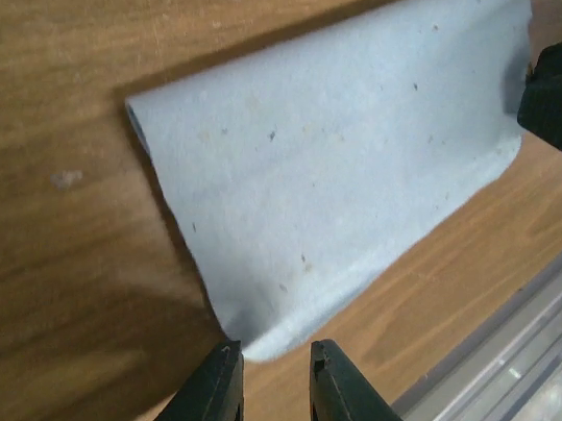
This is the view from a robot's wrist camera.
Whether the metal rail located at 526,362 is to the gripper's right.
yep

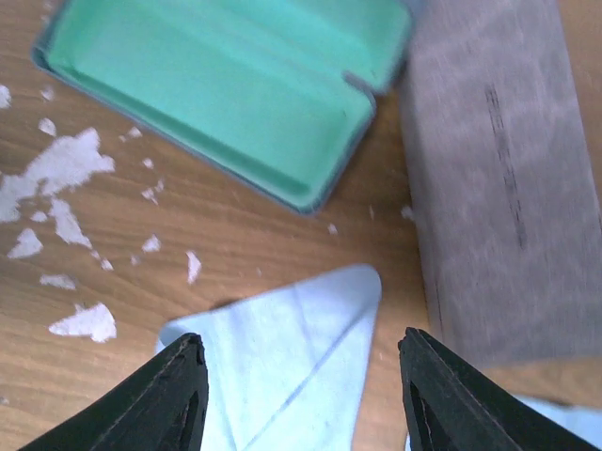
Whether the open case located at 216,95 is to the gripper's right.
nope

